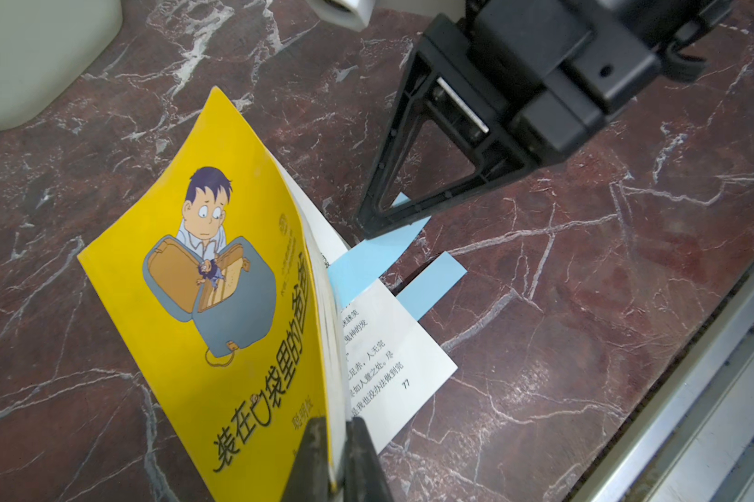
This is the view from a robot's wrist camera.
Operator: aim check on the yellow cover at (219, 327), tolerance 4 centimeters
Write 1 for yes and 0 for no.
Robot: 0
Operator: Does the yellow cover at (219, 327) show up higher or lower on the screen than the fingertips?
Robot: higher
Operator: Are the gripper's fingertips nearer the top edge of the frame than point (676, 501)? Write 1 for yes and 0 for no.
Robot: 1
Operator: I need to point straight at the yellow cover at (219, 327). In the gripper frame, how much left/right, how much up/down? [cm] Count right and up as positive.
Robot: (-6.8, -3.1)
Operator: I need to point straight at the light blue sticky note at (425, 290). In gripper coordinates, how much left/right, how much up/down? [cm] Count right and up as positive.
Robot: (6.1, -2.6)
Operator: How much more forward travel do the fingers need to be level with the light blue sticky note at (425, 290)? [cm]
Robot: 11.3
